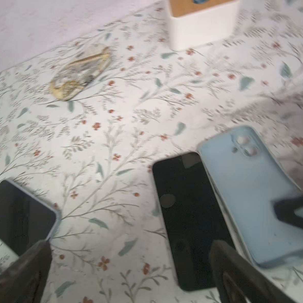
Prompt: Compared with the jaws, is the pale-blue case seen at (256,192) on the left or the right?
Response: Right

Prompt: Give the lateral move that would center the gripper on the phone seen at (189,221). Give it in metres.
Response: Right by 0.074 metres

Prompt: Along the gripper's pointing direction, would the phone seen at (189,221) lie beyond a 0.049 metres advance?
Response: Yes

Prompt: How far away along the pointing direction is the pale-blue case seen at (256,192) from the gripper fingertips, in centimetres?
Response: 10.1 centimetres

